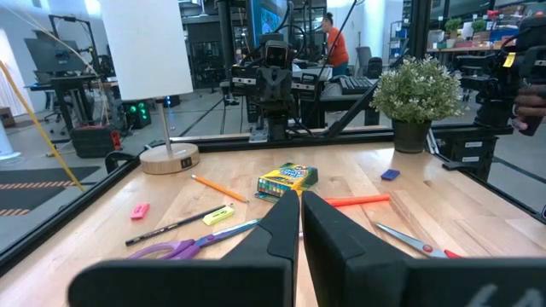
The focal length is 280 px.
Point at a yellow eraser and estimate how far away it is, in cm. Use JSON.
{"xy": [220, 214], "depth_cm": 44.7}
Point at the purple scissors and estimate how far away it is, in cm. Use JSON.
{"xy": [184, 248], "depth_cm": 36.5}
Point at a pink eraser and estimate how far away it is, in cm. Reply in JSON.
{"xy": [141, 209], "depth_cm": 47.4}
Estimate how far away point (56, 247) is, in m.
0.396
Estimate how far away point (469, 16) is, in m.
4.494
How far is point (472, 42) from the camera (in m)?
4.013
